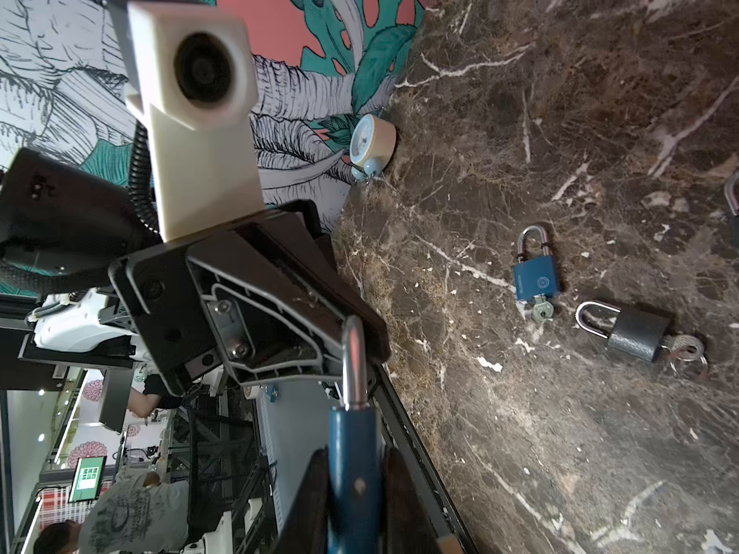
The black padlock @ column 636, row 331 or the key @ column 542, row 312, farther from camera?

The key

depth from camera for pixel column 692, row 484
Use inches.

Approx. 8.3in

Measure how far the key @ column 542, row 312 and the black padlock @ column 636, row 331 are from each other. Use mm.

Approx. 71mm

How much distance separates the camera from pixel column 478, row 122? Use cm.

Approx. 42.0cm

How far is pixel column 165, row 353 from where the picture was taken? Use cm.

Approx. 12.9cm

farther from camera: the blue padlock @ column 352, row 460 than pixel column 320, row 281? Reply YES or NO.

NO

